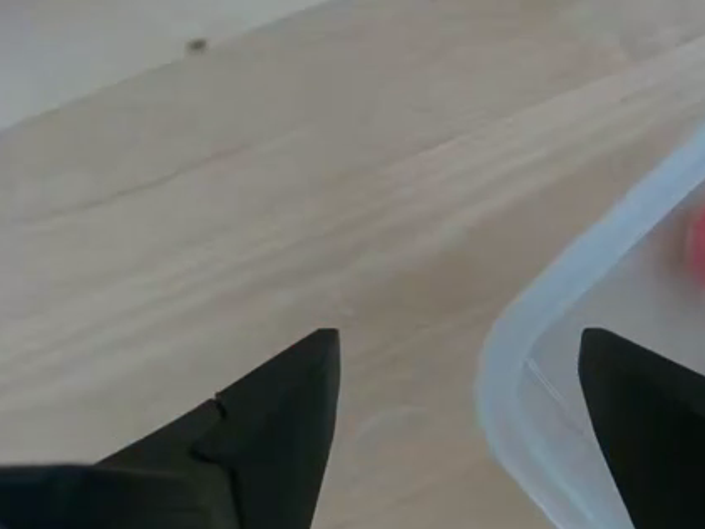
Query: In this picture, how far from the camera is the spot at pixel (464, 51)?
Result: 0.150 metres
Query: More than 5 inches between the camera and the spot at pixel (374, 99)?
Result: Yes
